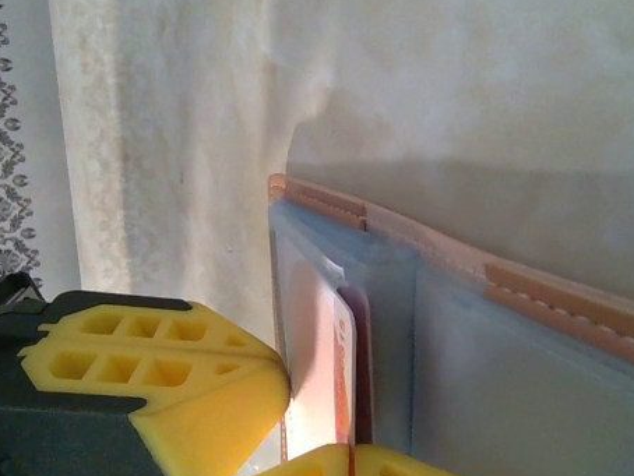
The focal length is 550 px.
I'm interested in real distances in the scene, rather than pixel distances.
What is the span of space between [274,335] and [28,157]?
53.4 centimetres

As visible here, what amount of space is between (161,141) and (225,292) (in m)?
0.09

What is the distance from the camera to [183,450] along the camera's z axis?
0.13 metres

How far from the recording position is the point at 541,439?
83 mm

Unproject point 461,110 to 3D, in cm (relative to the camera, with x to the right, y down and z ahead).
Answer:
(2.7, -2.4, 10.2)

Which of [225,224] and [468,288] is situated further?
[225,224]

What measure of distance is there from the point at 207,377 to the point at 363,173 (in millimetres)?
63

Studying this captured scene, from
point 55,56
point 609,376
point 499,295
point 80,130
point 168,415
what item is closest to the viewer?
point 609,376

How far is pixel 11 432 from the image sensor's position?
12.4 centimetres

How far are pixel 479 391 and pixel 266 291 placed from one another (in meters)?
0.10

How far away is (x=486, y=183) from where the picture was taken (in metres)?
0.10

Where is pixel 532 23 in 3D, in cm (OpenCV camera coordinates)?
(3.4, -3.4, 8.7)

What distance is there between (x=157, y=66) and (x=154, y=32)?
0.58 inches

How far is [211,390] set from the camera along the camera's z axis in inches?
5.20

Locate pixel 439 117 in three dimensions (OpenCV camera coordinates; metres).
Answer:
(0.024, -0.023, 0.107)

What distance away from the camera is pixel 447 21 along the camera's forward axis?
10.2 cm

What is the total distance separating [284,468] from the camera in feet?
0.26

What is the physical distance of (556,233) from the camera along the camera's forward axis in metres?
0.09

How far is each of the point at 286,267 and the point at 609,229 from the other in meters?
0.09

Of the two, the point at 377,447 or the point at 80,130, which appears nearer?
the point at 377,447

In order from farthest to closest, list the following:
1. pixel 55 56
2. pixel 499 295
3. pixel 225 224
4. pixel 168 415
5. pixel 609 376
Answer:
pixel 55 56, pixel 225 224, pixel 168 415, pixel 499 295, pixel 609 376

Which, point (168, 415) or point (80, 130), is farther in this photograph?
point (80, 130)

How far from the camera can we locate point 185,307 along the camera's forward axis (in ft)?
0.53
